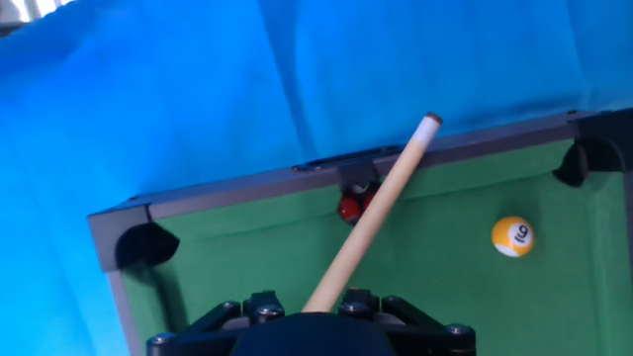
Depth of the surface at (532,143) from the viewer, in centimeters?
28.1 centimeters.
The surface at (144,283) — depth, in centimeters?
29.4 centimeters.
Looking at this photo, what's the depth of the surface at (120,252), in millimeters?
289 millimeters.
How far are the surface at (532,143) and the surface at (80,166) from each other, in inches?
12.9 inches.
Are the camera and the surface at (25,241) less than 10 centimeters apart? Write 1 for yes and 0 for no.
0
